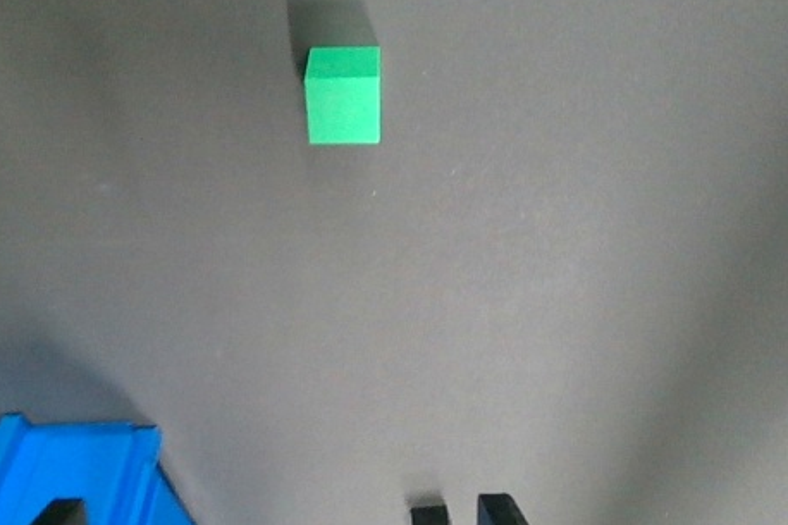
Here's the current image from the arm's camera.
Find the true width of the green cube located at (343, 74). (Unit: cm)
3.5 centimetres
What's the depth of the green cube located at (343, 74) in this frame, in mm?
310 millimetres
